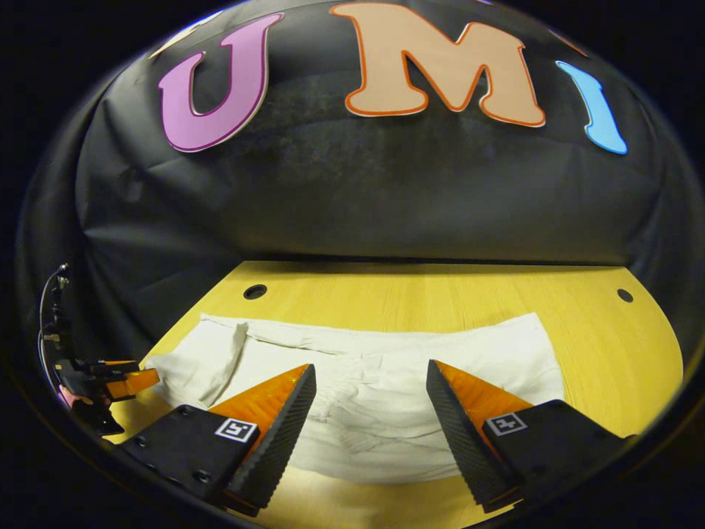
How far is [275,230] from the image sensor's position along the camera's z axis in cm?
47.8

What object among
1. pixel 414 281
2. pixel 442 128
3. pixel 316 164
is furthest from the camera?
pixel 414 281

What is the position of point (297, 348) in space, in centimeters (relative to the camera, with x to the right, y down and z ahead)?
(-8.8, 14.8, 34.1)

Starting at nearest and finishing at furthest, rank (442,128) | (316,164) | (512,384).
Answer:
(512,384) → (442,128) → (316,164)

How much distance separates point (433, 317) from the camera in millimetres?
386

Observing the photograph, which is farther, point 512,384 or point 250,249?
point 250,249

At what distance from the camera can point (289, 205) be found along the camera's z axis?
428 mm

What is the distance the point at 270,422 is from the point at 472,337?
0.27 metres

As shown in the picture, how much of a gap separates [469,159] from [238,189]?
428 millimetres

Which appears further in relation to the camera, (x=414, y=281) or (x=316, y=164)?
(x=414, y=281)

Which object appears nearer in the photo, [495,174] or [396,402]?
[396,402]

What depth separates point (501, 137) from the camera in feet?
0.92

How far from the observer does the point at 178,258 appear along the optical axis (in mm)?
529

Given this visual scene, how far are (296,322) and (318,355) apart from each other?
0.378 feet

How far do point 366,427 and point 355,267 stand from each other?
0.42 meters

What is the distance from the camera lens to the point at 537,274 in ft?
1.38

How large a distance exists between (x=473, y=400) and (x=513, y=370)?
18.0 cm

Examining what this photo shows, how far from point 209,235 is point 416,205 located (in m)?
0.49

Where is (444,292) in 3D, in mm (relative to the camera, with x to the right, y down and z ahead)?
(182, 63, 439)

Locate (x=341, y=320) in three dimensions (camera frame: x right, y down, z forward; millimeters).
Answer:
(-20, 114, 412)

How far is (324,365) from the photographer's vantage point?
30.1cm

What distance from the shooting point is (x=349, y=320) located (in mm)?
411

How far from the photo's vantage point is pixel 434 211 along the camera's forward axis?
0.40 metres
